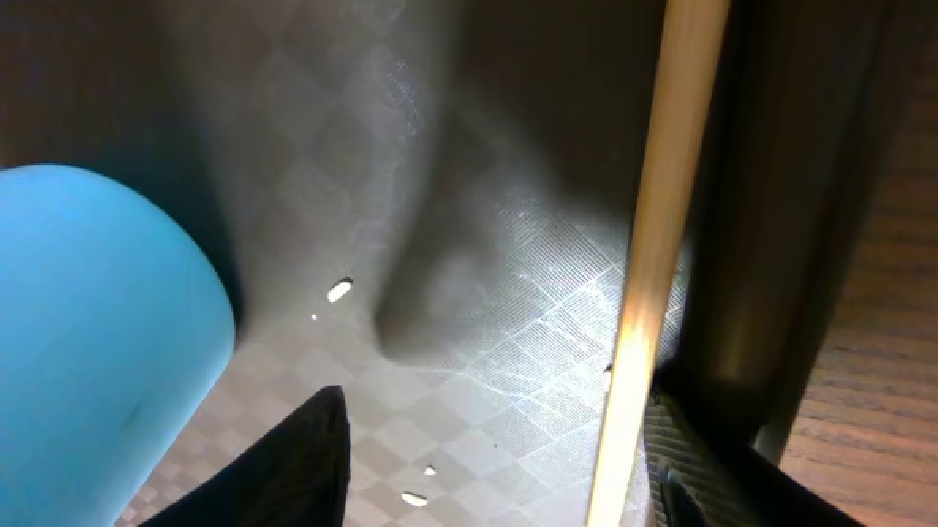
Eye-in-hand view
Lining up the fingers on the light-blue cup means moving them 64 mm left and 22 mm up.
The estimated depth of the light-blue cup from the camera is 85 mm.
